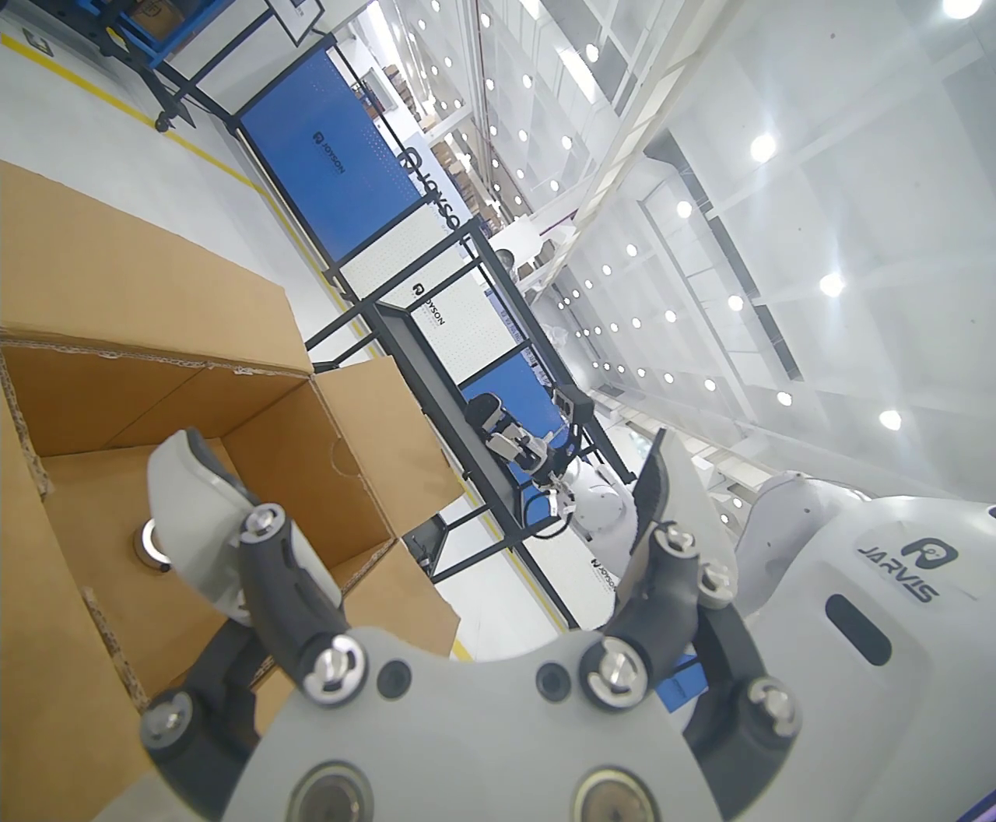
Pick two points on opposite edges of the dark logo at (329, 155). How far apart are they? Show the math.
Actual size ≈ 38.9 cm
Edge pixels: (314, 132), (341, 173)
Size in pixels = √((341 − 314)² + (173 − 132)²) = 49 px
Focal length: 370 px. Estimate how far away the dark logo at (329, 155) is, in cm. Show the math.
Distance = focal length × actual size / size in pixels = 370 × 38.9 / 49 = 293.7 cm
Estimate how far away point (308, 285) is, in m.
2.60
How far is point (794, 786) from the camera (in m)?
0.25
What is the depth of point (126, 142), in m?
1.56
